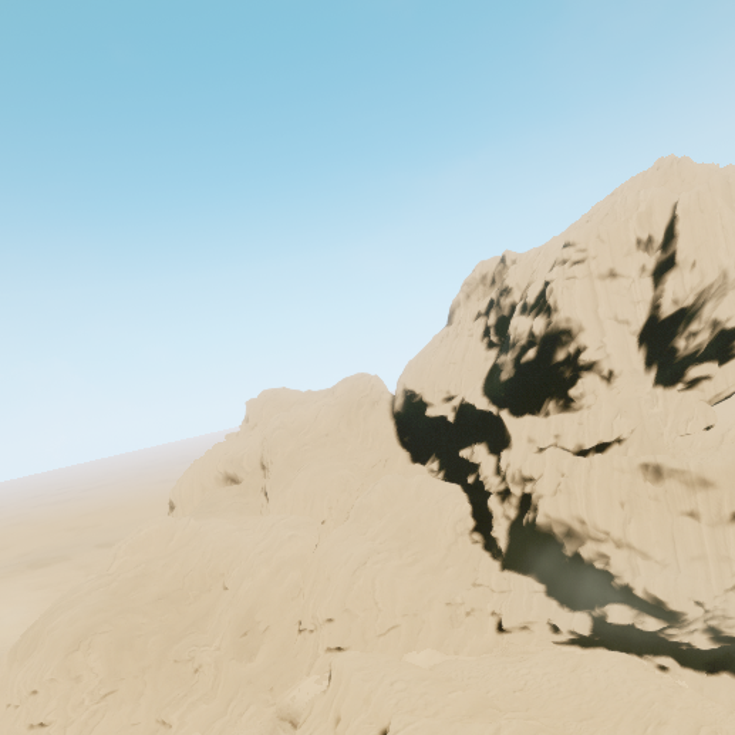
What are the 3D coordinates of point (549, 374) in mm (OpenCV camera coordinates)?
(17598, 858, 46087)

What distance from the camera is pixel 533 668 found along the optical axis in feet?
101

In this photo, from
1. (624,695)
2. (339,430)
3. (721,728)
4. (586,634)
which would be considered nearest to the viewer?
(721,728)

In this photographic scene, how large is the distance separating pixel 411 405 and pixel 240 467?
26913 millimetres

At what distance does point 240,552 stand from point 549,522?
31204mm

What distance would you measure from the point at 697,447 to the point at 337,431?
42.4 metres

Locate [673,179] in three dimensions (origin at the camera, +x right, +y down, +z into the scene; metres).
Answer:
(36.40, -22.35, 58.32)

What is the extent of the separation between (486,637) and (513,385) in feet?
81.9

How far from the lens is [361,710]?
23.4 m

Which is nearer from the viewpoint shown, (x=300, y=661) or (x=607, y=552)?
(x=607, y=552)

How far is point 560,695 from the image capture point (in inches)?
1098

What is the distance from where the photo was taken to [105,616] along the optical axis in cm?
4080

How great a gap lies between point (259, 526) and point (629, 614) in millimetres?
37126

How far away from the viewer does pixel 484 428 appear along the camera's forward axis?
182 ft

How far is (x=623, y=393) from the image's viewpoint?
43726 millimetres

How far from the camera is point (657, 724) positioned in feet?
76.1

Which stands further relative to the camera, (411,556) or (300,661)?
(411,556)

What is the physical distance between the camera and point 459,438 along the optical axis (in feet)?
193

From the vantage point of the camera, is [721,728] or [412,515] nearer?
[721,728]

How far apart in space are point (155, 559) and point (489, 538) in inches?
1425

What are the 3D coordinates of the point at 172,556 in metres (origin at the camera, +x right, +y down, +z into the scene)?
(-21.61, 20.99, 48.12)

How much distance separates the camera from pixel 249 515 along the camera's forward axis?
191 feet

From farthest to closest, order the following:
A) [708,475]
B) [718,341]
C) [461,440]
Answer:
[461,440] > [718,341] > [708,475]
